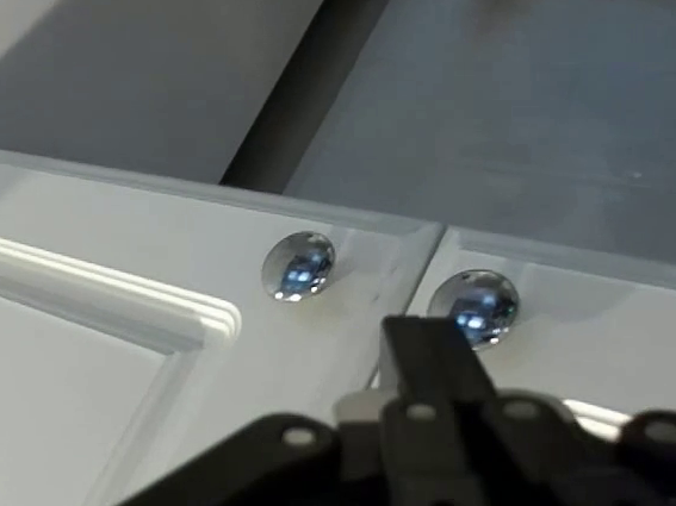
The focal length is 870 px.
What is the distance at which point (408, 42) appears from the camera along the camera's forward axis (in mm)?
882

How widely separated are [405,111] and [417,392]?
2.369 feet

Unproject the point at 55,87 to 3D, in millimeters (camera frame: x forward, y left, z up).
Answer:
(596, 197, 115)

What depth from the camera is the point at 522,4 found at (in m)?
0.87

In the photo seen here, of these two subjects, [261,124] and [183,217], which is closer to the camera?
[183,217]

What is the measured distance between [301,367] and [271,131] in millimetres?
493

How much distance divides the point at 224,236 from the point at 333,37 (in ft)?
1.65

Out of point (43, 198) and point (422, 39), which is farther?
point (422, 39)

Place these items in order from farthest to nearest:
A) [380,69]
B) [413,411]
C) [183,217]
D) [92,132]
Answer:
1. [380,69]
2. [92,132]
3. [183,217]
4. [413,411]

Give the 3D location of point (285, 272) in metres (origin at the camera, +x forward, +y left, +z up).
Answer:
(0.400, 0.024, -0.009)

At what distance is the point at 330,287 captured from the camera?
1.286 feet

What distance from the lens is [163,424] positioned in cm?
38.4

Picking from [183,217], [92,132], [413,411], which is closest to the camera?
[413,411]

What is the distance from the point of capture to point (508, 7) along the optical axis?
870 mm

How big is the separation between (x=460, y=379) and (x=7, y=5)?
508 millimetres

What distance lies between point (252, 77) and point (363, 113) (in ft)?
0.42

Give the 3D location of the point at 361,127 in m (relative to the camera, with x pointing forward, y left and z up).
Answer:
(0.844, -0.022, 0.120)

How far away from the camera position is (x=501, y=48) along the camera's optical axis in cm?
84.7

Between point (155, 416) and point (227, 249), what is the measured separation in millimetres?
88

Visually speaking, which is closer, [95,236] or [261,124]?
[95,236]

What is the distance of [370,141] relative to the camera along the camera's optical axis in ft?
2.73

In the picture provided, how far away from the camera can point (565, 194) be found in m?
0.76

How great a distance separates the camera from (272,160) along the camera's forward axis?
0.84 m
